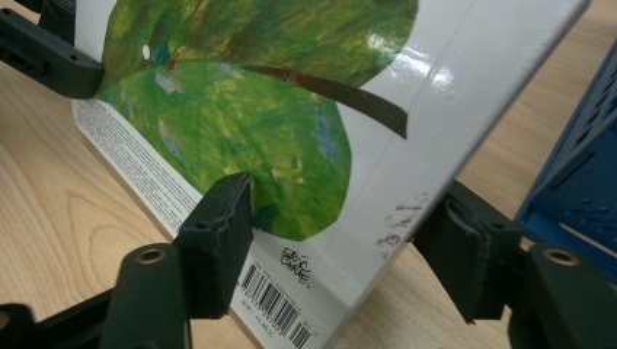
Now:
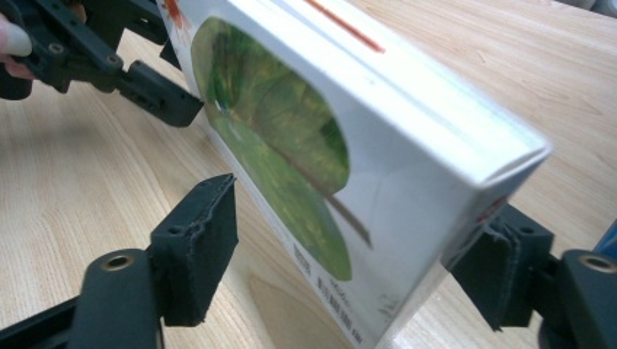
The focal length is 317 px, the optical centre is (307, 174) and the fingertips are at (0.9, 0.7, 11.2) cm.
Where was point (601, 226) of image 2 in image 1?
[530, 173]
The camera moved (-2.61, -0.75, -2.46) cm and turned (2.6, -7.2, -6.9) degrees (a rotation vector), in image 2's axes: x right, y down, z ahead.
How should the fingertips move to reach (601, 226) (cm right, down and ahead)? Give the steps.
In image 1: (530, 173)
Lens distortion: small
Without the rotation = (530, 173) rotated by (-2.6, 7.2, 6.9) degrees = (594, 220)
Shift in x = 594 - 601 = -7 px, too small to triangulate
Depth: about 18.0 cm
Right of the camera: about 16.9 cm
Down from the camera: about 3.0 cm
Offset = (right, down, depth) - fingertips = (16.9, 3.0, 18.0) - (0.9, 0.7, 11.2) = (16.0, 2.3, 6.8) cm
Is that point where the fingertips would close? no
